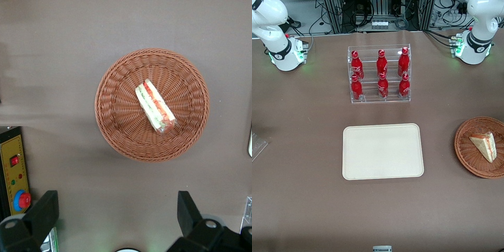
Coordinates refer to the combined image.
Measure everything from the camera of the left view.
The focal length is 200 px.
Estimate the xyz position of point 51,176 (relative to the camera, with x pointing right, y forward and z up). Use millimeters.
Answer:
(-231, 641, -158)

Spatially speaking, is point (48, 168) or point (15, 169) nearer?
point (15, 169)

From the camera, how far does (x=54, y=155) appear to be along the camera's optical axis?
2.046ft

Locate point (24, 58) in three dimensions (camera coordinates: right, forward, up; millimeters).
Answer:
(-276, 566, 183)

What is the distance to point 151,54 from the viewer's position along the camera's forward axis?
19.77 inches

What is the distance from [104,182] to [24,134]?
0.279m

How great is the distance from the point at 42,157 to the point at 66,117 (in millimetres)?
148

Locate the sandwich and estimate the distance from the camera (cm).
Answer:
(156, 106), 47.2 cm

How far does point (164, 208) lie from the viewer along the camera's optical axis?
64.5 centimetres

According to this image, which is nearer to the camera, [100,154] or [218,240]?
[218,240]

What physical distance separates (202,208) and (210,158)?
172 millimetres

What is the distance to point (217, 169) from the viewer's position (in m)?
0.605

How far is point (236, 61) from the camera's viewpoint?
535 mm

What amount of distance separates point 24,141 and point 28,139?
0.015 metres

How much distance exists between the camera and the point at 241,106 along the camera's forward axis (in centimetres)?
56.1

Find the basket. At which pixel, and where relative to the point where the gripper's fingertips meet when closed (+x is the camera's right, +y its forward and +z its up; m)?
(123, 126), offset (-0.001, 0.414, 0.054)

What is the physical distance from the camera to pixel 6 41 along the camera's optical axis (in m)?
0.558

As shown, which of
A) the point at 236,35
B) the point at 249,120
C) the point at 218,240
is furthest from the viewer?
the point at 249,120

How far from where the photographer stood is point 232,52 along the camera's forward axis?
53.1 centimetres
